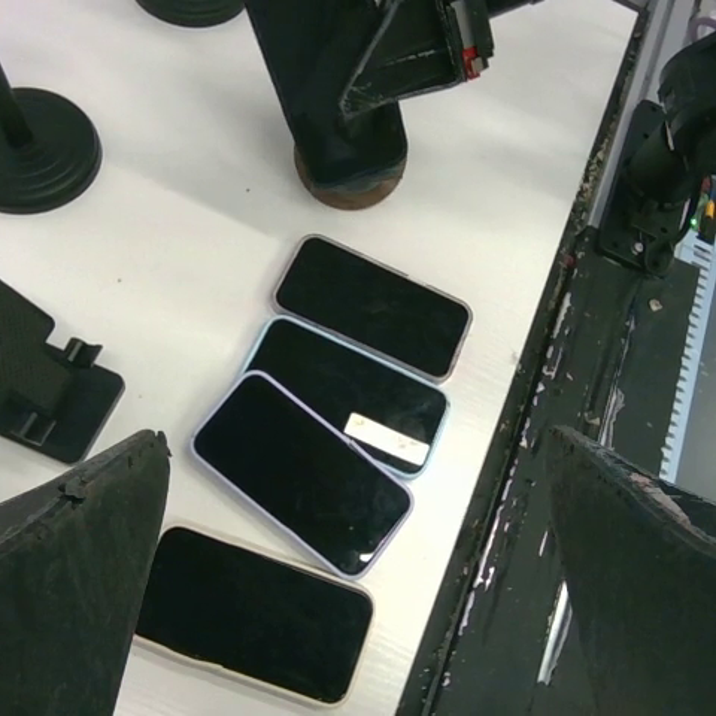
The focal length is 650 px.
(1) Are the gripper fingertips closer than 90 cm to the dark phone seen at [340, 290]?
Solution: yes
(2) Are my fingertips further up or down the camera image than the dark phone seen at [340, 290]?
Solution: down
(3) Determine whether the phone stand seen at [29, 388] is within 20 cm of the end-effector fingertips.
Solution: no
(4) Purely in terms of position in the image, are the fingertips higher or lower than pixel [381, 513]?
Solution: higher
